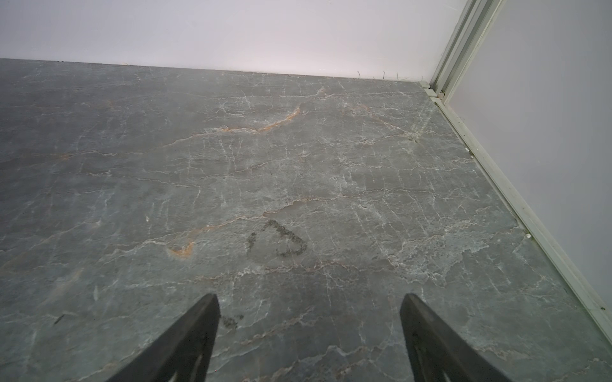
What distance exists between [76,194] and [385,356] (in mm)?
290

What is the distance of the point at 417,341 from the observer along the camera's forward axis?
84mm

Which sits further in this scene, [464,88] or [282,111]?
[464,88]

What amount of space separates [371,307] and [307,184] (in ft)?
0.39

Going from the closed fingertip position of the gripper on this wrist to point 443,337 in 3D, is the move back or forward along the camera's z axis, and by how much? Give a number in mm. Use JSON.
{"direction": "back", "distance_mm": 26}

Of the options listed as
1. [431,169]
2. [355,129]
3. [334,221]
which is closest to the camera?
[334,221]

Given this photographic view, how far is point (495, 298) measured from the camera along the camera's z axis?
0.543 ft

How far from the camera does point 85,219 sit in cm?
18.5

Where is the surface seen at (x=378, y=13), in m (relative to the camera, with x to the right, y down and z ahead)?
(0.108, -0.246, 0.327)

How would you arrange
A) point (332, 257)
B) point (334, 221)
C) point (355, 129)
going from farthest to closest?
point (355, 129) → point (334, 221) → point (332, 257)

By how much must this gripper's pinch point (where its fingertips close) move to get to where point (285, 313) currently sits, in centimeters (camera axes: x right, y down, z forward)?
(-1.6, 3.3, 5.5)

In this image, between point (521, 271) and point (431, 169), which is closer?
point (521, 271)

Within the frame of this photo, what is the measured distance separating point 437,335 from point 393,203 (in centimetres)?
15.6

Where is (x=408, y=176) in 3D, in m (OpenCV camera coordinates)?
(0.114, -0.010, 0.241)

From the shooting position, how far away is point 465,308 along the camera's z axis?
0.16 m

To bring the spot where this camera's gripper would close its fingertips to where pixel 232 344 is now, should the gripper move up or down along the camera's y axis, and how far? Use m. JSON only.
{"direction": "down", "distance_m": 0.045}

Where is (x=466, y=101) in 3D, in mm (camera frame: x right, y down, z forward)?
(251, -124, 339)

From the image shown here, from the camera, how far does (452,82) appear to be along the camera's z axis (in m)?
0.36

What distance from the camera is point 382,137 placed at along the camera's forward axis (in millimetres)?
281

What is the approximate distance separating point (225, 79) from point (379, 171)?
0.938 feet

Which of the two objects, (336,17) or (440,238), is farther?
(336,17)

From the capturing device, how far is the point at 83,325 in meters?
0.14

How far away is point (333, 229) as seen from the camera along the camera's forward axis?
0.19 meters

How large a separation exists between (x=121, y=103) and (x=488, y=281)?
0.46 meters

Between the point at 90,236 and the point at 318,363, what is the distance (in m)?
0.20

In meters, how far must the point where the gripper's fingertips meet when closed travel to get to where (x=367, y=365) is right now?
0.08

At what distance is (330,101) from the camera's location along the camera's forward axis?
13.06 inches
